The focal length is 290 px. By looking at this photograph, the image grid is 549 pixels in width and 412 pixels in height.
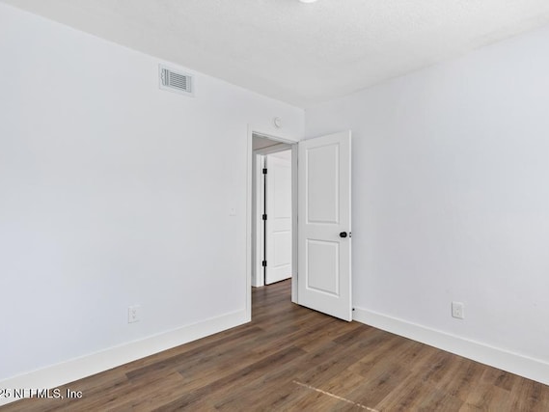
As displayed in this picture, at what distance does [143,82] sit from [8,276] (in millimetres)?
1739

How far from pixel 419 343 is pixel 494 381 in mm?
658

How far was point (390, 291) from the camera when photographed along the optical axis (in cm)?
294

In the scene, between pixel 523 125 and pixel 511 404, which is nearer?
pixel 511 404

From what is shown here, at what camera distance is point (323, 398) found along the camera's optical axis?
1898 mm

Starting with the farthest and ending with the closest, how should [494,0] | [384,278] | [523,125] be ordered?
[384,278]
[523,125]
[494,0]

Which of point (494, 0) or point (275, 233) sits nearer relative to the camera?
point (494, 0)

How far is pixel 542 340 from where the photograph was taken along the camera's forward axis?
6.69ft

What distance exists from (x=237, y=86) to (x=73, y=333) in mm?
2656

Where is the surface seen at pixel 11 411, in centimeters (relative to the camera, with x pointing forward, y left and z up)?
(181, 161, -126)

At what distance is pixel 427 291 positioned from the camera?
266 centimetres

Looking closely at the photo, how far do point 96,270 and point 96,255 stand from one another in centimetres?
12

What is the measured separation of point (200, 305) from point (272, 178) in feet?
8.24

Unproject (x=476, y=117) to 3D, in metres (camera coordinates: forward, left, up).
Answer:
(2.37, -1.69, 0.74)

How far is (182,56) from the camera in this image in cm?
256

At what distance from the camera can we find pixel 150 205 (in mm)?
2544

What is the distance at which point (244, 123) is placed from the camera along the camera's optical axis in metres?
3.20

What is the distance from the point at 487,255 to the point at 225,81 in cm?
291

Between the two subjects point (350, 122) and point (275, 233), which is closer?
point (350, 122)

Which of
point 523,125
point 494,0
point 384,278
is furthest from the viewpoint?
point 384,278

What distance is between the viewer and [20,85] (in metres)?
1.99

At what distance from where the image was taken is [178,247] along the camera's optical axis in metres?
2.70

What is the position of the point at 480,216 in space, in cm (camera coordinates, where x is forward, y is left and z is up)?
(235, -171, -9)
